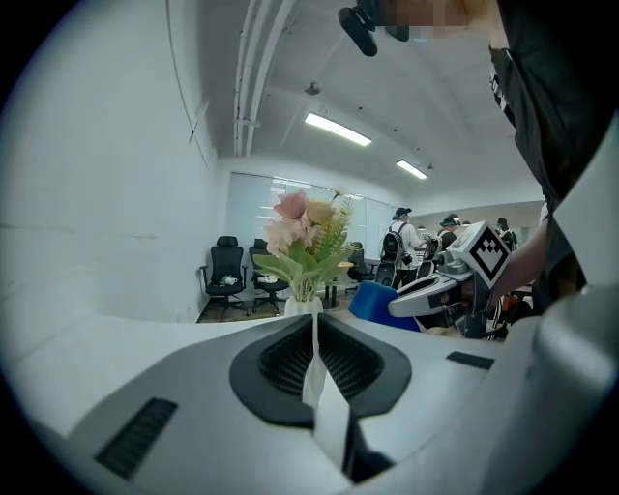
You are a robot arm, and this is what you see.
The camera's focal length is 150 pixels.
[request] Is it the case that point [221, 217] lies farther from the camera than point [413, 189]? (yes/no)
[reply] No
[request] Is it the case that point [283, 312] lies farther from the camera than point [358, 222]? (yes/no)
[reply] No
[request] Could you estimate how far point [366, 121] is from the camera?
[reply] In this image, the depth of point [366, 121] is roughly 2.41 m.
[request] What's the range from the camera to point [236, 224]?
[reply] From the viewpoint of this photo, point [236, 224] is 2.42 m away.
